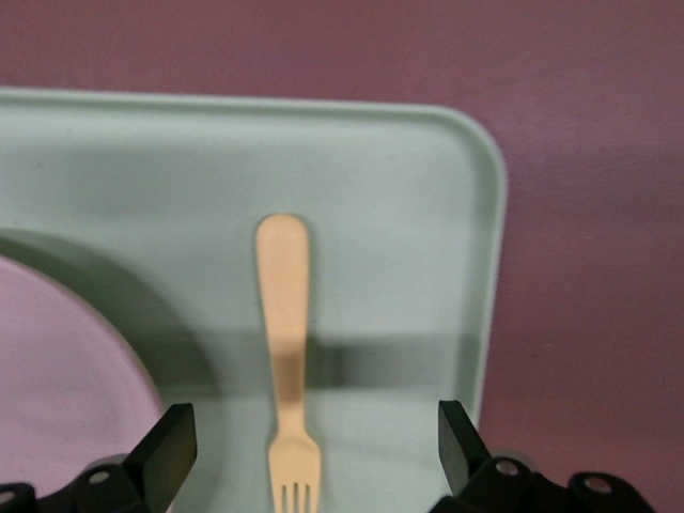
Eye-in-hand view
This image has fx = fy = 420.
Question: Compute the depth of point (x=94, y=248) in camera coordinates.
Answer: 18.1 centimeters

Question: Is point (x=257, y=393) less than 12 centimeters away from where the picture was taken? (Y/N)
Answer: N

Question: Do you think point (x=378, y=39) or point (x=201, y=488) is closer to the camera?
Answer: point (x=378, y=39)

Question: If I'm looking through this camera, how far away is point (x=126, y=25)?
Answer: 16.4 centimeters

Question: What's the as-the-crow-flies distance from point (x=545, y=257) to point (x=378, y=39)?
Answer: 12.1 centimeters

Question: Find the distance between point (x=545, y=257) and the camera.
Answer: 19.0 centimeters

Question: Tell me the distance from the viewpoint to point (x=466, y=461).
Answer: 11.4 centimeters

